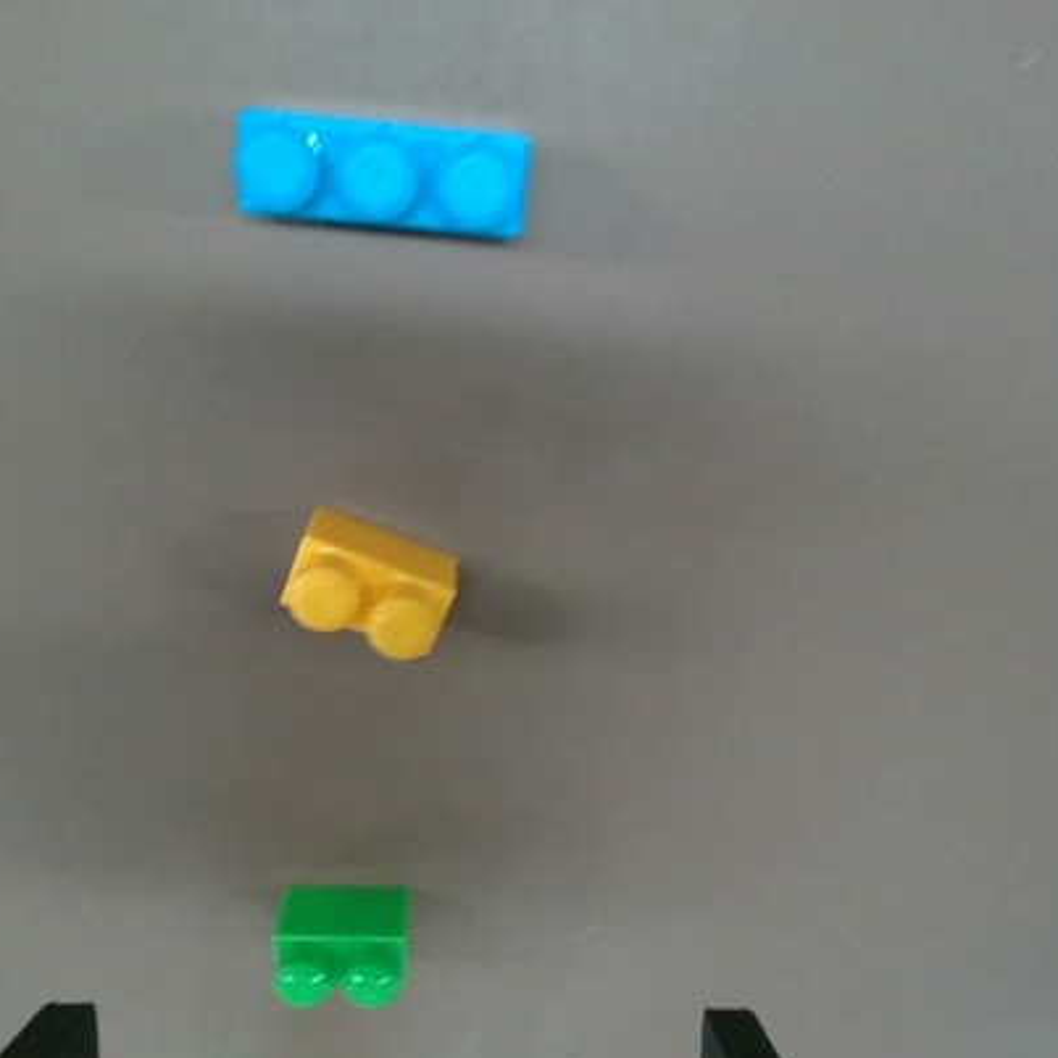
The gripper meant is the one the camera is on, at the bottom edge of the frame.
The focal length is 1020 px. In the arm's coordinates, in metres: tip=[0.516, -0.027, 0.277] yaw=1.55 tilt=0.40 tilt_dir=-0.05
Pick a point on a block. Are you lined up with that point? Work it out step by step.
Block: at (317, 169)
Where the gripper would land: (448, 469)
Error right in the picture: about -0.037 m
Error up in the picture: about 0.114 m
Picture right, in the arm's axes = (cos(yaw), sin(yaw)) = (cos(1.55), sin(1.55)) = (0.021, 1.000)
Picture up, in the arm's axes = (-sin(yaw), cos(yaw)) = (-1.000, 0.021)
Move = error right * picture right + error up * picture up = -0.037 * (0.021, 1.000) + 0.114 * (-1.000, 0.021) = (-0.115, -0.035) m
Goal = tip + move = (0.516, -0.027) + (-0.115, -0.035) = (0.401, -0.062) m
Distance to move = sqrt((-0.115)^2 + (-0.035)^2) = 0.120 m
Lined up (within 0.02 m)? 0.120 >= 0.02, so no
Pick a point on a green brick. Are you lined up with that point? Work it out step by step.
Green brick: at (340, 935)
Where the gripper would land: (448, 469)
Error right in the picture: about -0.056 m
Error up in the picture: about -0.215 m
Picture right, in the arm's axes = (cos(yaw), sin(yaw)) = (cos(1.55), sin(1.55)) = (0.021, 1.000)
Picture up, in the arm's axes = (-sin(yaw), cos(yaw)) = (-1.000, 0.021)
Move = error right * picture right + error up * picture up = -0.056 * (0.021, 1.000) + (-0.215) * (-1.000, 0.021) = (0.214, -0.061) m
Goal = tip + move = (0.516, -0.027) + (0.214, -0.061) = (0.730, -0.088) m
Distance to move = sqrt(0.214^2 + (-0.061)^2) = 0.223 m
Lined up (within 0.02 m)? 0.223 >= 0.02, so no
